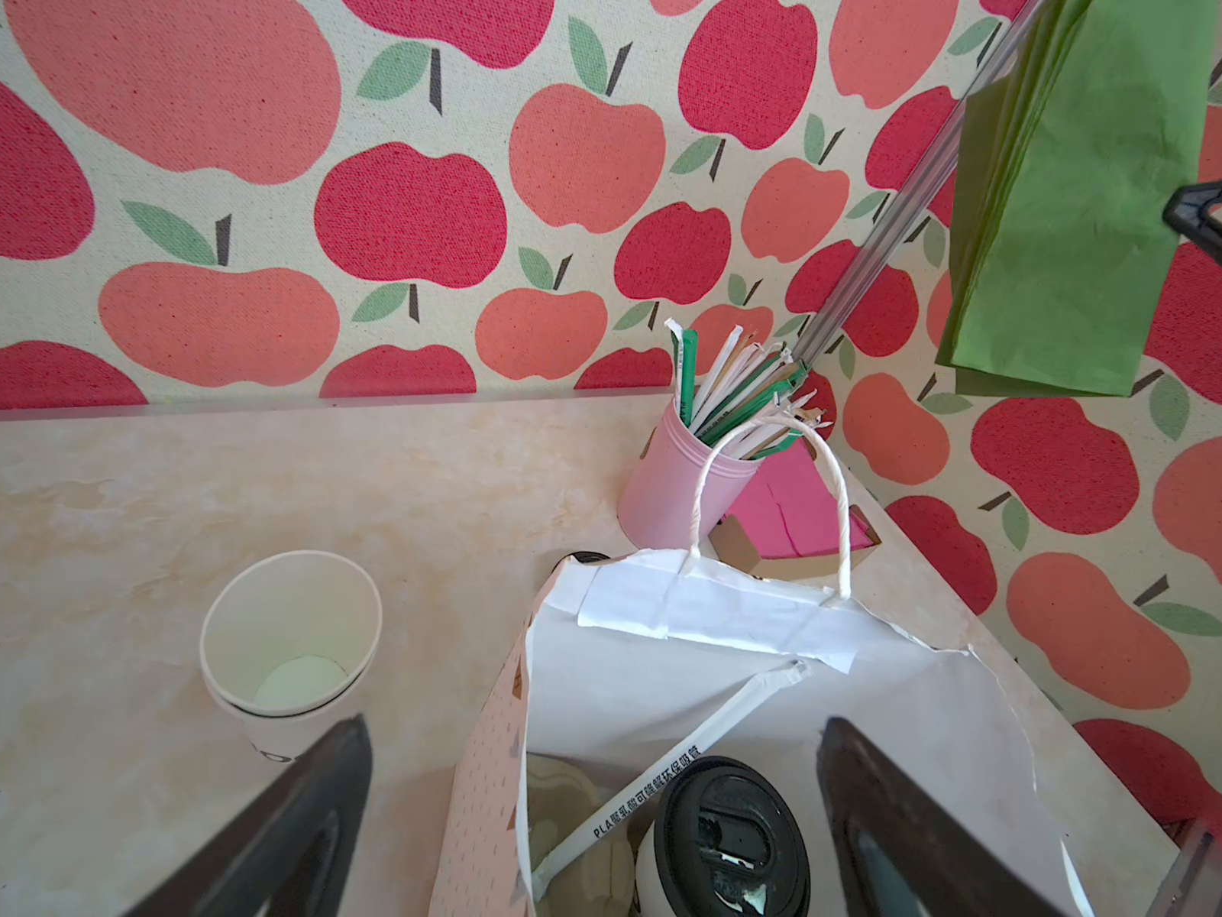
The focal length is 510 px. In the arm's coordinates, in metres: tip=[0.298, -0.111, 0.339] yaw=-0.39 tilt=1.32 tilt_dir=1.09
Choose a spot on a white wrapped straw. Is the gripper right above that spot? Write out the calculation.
White wrapped straw: at (672, 762)
Spot straight below the gripper: (501, 850)
Offset right in the picture ~ 0.120 m
Offset up in the picture ~ 0.072 m
Picture right, in the arm's axes = (cos(yaw), sin(yaw)) = (cos(-0.39), sin(-0.39)) = (0.925, -0.380)
Picture up, in the arm's axes = (-sin(yaw), cos(yaw)) = (0.380, 0.925)
Move = offset right * picture right + offset up * picture up = 0.120 * (0.925, -0.380) + 0.072 * (0.380, 0.925) = (0.138, 0.021) m
Goal = tip + move = (0.298, -0.111) + (0.138, 0.021) = (0.436, -0.090) m
Length of the move = sqrt(0.138**2 + 0.021**2) = 0.140 m
Lined up (within 0.02 m)? 0.140 >= 0.02, so no
